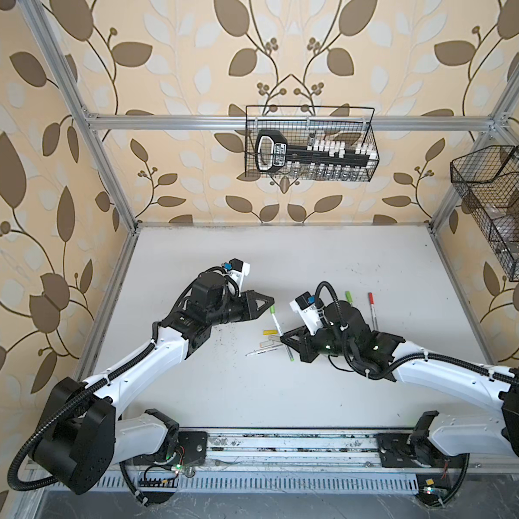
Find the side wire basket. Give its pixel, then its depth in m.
(514, 203), 0.827 m
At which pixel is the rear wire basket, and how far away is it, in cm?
(283, 142), 83.8 cm
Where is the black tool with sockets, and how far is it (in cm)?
(273, 151), 85.6 cm
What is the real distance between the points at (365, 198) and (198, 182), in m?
0.610
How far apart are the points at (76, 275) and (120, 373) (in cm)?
58.7
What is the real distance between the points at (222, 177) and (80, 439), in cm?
88.0
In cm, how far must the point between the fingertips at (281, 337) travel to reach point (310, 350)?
10.4
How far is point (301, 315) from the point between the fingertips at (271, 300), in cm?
10.6
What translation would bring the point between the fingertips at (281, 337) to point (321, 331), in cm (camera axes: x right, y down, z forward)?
8.5, -3.4, -8.3
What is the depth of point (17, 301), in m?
0.718
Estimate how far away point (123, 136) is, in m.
1.009
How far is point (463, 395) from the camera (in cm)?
49.4
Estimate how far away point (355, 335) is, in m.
0.623
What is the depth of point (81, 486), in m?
0.417
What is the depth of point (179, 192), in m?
1.173
